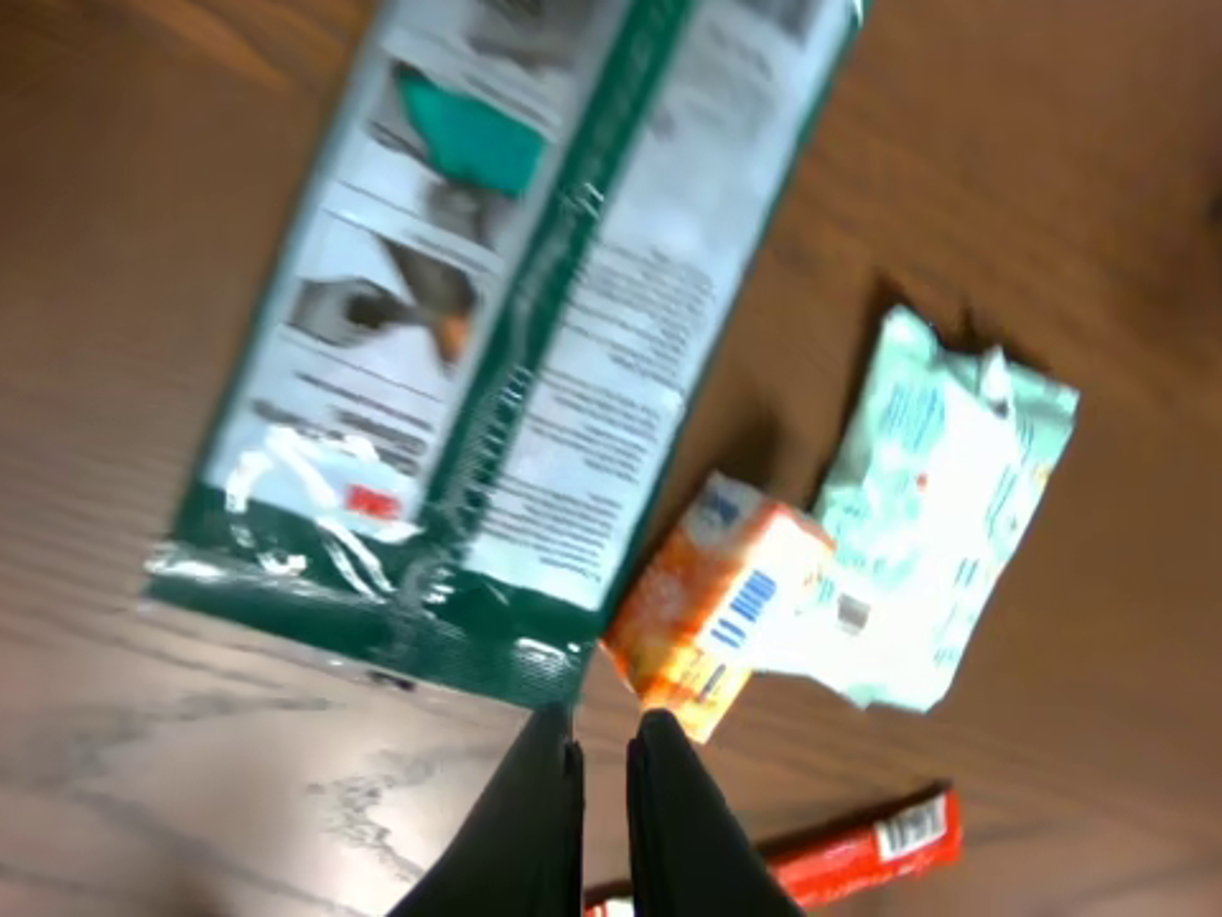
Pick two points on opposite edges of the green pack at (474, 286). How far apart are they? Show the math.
Actual span ≈ 13.4 cm
Edges: (298, 212), (699, 381)
Span in the image = √((699 − 298)² + (381 − 212)²) = 435 px
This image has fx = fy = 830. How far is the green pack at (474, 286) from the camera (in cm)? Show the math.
Distance = focal length × actual span ÷ span in the image = 830 × 13.4 ÷ 435 = 25.6 cm
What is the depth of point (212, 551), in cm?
24.8
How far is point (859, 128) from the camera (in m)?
0.286
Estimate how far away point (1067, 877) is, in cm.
36.1
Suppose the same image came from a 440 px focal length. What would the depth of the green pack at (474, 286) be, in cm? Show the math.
Distance = focal length × actual span ÷ span in the image = 440 × 13.4 ÷ 435 = 13.6 cm
